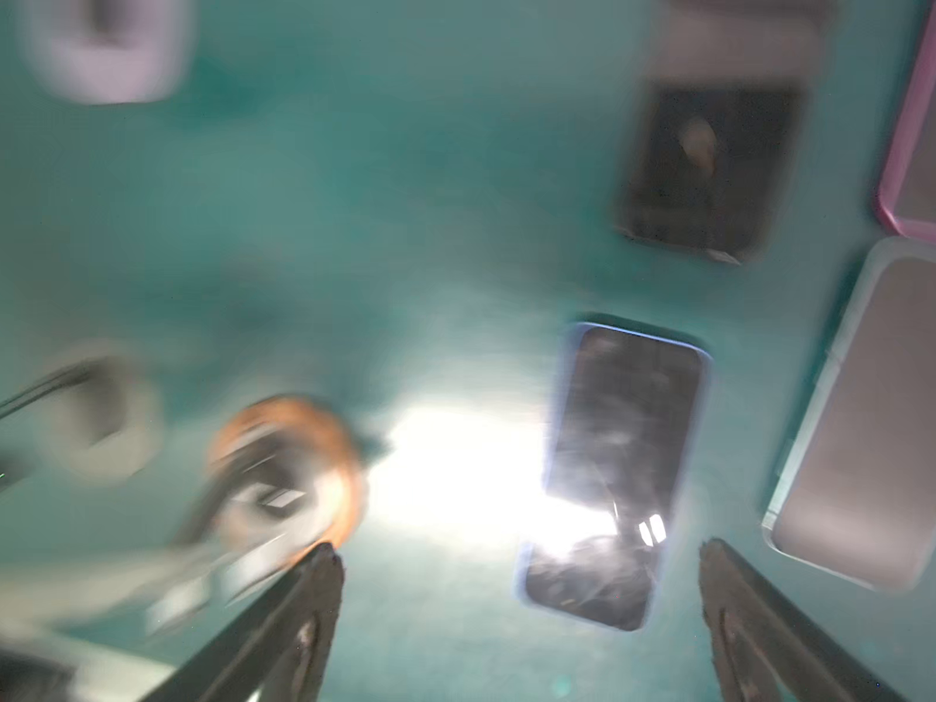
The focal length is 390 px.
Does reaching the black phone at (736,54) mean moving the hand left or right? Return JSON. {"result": "right"}
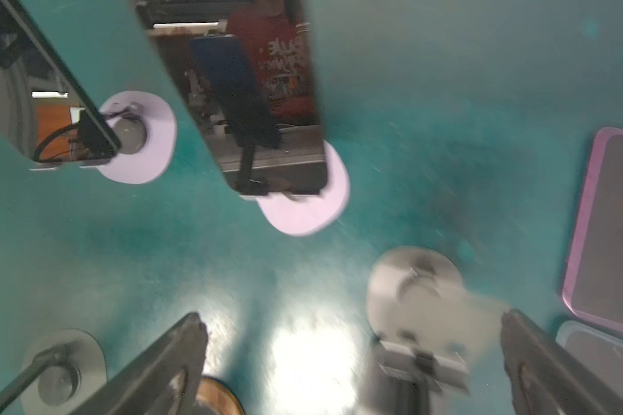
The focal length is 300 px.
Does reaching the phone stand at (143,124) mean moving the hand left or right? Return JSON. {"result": "left"}
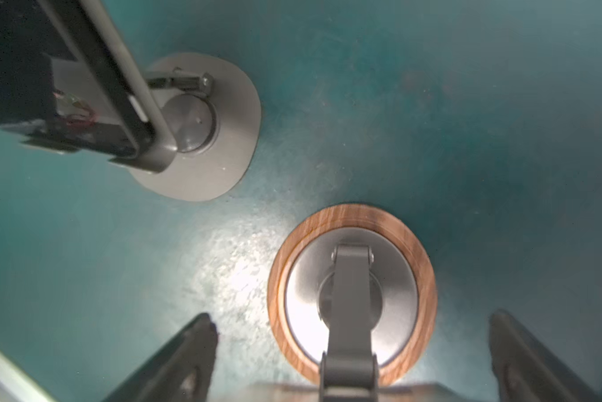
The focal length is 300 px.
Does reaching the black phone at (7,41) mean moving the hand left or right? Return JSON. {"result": "left"}
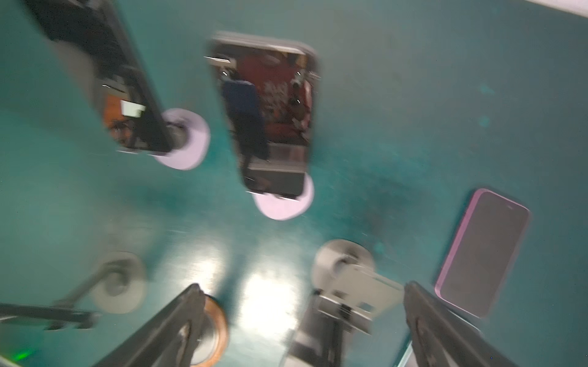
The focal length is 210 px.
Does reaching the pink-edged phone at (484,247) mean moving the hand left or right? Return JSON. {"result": "right"}
